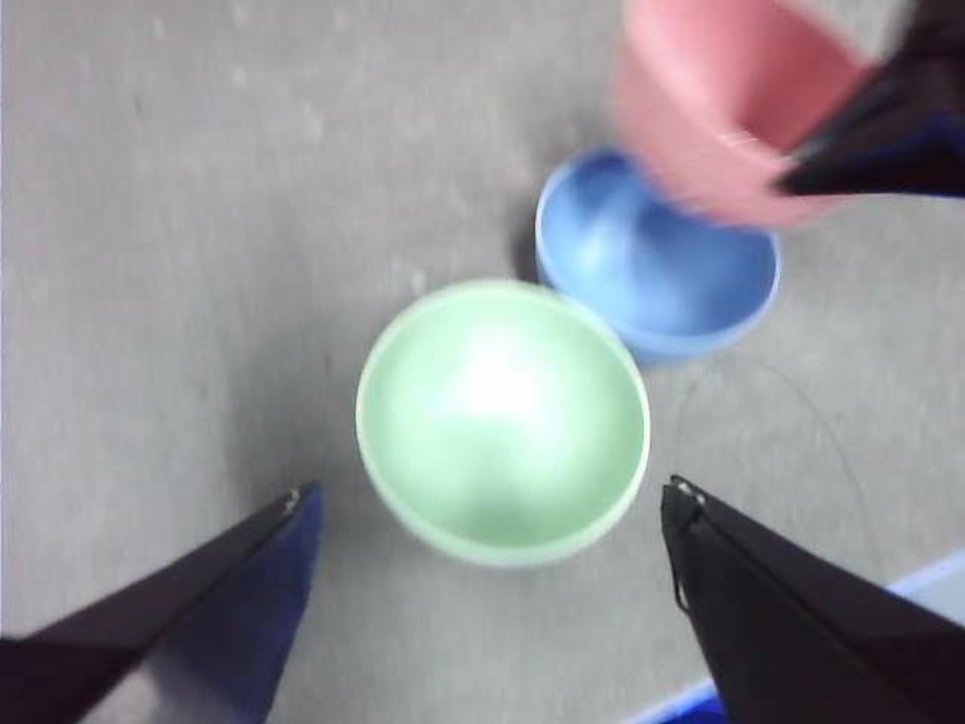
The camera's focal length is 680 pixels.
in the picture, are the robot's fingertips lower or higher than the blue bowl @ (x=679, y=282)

Lower

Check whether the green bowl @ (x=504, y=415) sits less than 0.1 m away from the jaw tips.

No

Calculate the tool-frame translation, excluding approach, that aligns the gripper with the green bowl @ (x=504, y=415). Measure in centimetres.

1 cm right, 10 cm down

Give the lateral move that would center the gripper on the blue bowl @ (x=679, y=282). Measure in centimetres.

12 cm right

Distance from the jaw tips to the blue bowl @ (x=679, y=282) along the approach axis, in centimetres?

34 cm

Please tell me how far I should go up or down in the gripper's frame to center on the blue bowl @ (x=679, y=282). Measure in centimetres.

4 cm down

